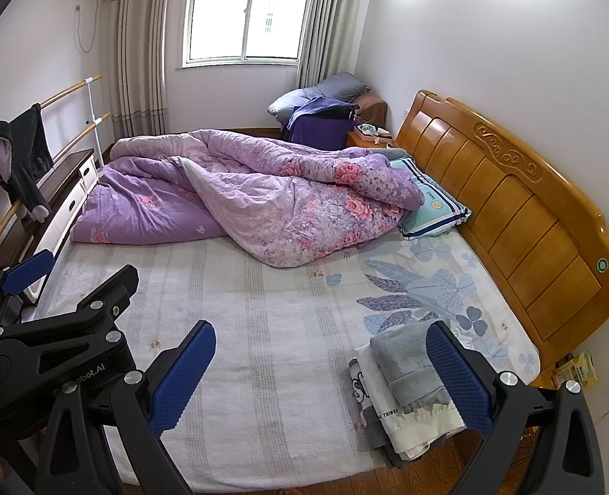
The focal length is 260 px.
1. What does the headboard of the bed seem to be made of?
The headboard seems to be made of wood.
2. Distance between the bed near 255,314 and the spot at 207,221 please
~434 mm
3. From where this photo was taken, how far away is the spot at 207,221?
~1008 mm
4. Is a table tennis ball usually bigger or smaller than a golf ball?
A table tennis ball is slightly smaller than a golf ball, at about 40 mm across compared with about 43 mm.
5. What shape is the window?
Rectangular
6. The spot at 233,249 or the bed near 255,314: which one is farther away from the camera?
The spot at 233,249
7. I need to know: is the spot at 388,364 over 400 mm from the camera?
Yes
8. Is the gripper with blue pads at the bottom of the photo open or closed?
The gripper is open, with its two blue-padded fingers wide apart.
